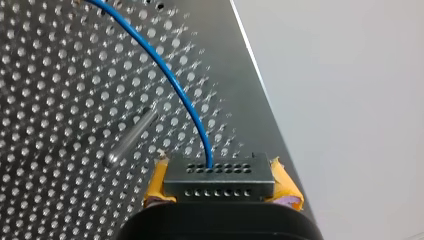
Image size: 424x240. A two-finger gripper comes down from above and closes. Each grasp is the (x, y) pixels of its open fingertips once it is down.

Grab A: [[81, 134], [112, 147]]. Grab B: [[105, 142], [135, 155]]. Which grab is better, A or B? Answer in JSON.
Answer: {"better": "B", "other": "finger_hits_object"}

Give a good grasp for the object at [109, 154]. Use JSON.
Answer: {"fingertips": [[86, 128], [156, 162]]}

